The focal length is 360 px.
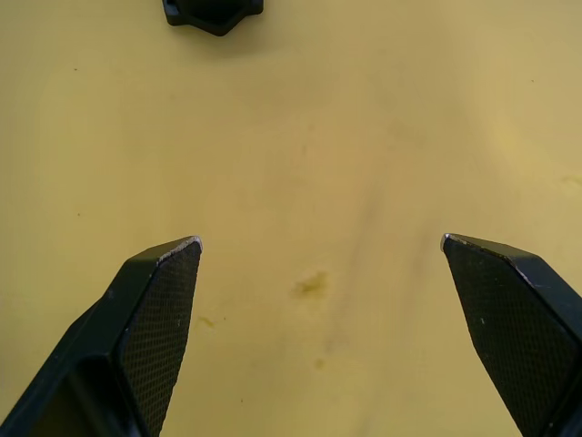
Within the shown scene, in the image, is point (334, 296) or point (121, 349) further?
point (334, 296)

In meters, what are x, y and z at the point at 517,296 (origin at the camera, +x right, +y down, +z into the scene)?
(0.046, 0.016, 0.071)

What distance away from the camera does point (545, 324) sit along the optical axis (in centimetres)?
6.3

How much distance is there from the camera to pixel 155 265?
0.07 meters

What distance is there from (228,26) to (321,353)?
6.39 inches

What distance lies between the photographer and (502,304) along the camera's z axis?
0.08m

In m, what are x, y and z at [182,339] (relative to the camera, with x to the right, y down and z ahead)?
(-0.026, 0.030, 0.087)

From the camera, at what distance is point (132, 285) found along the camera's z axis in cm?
6.8

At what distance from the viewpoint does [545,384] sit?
0.209ft

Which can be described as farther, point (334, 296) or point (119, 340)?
point (334, 296)

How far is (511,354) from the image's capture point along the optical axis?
0.07 m

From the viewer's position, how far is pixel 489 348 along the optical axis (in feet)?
0.27

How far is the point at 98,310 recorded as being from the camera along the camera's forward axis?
6.3 centimetres

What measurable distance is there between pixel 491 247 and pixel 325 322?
91 millimetres

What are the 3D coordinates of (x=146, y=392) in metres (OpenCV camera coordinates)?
(-0.026, 0.033, 0.065)

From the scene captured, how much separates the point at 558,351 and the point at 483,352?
0.03 m

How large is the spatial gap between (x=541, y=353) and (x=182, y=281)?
0.08 meters

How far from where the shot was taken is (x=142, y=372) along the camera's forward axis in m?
0.06

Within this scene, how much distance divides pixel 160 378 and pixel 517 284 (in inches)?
2.93
